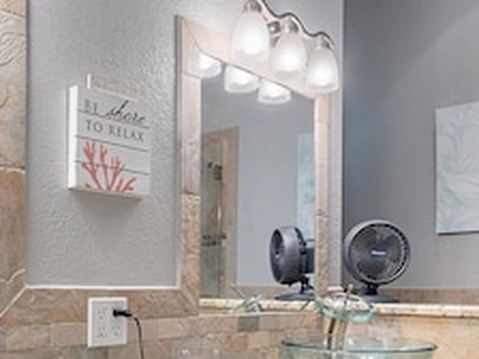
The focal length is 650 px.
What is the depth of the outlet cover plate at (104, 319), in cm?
159.6
